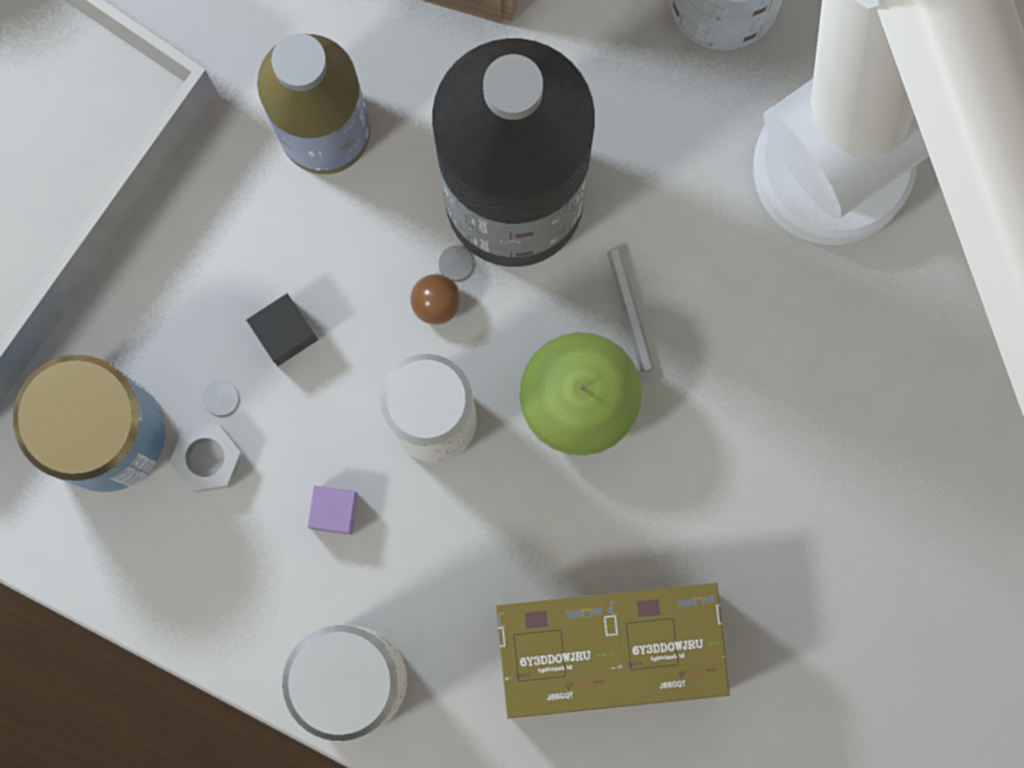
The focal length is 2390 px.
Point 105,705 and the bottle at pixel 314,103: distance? 3.1 feet
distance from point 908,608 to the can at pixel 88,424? 1.7 feet
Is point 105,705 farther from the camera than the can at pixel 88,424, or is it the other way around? point 105,705
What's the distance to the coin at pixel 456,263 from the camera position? 4.9 feet
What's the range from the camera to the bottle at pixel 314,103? 4.5 feet
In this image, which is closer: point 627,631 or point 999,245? point 999,245
